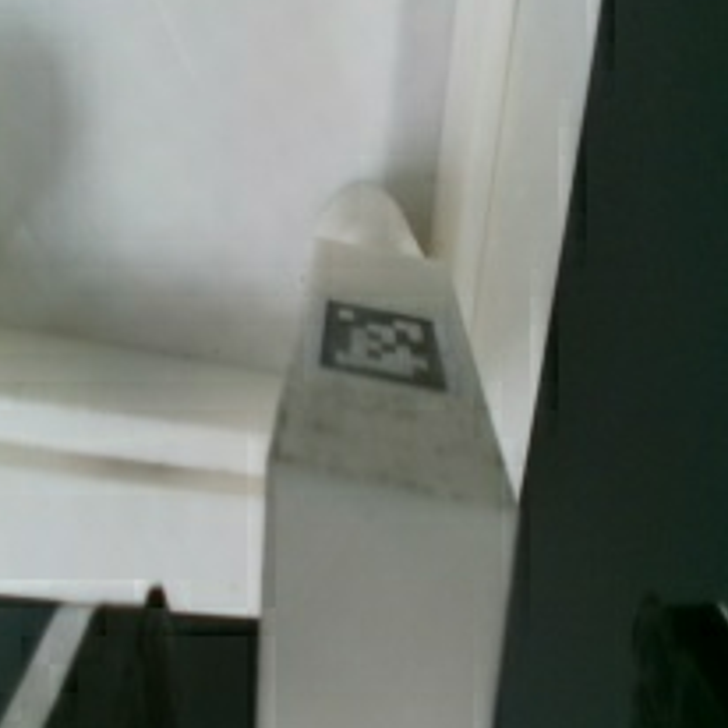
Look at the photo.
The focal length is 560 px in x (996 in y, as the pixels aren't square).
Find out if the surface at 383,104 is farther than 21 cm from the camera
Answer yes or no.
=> no
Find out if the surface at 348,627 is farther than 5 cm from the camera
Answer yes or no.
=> yes
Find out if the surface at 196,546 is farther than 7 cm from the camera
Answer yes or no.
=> yes
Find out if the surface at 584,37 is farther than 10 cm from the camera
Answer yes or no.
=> yes
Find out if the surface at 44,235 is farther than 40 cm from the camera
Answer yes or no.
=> no
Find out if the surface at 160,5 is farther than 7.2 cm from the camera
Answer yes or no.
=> yes
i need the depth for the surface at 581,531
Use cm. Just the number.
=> 19.8
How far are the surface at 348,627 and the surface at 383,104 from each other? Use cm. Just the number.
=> 10.4
